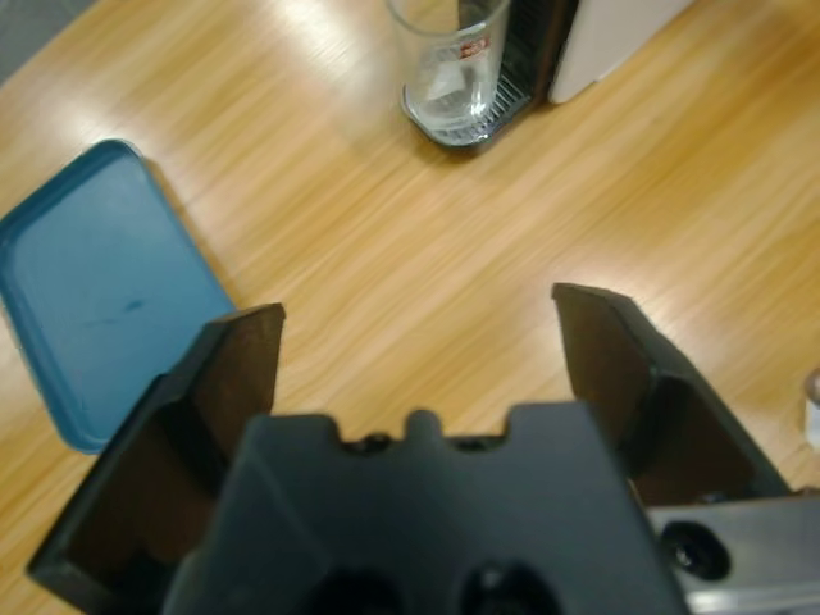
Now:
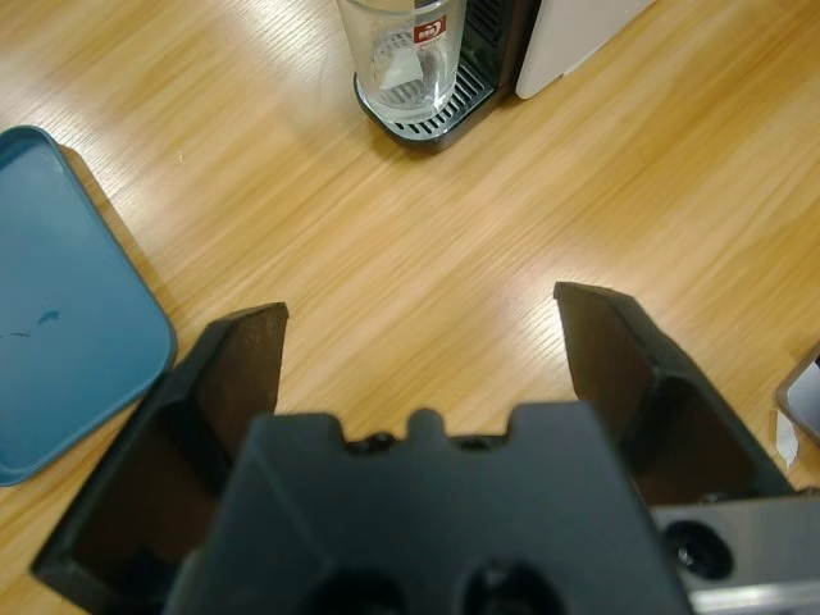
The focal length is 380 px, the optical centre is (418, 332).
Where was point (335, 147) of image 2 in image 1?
[381, 154]
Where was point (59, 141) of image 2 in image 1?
[142, 153]
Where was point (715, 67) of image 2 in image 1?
[746, 67]
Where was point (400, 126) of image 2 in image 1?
[443, 132]
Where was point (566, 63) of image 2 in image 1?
[599, 70]
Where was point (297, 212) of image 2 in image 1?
[348, 213]
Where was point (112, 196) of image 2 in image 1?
[187, 202]
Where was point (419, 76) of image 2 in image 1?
[461, 87]
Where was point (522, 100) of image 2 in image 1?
[556, 105]
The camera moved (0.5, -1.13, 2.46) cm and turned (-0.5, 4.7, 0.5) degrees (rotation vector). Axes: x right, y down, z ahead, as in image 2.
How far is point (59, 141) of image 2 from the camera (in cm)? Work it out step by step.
In image 1: (142, 153)
Lens distortion: too large to triangulate
Depth ≈ 29.0 cm
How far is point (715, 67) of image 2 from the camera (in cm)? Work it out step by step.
In image 1: (746, 67)
Lens distortion: too large to triangulate
Depth ≈ 29.2 cm
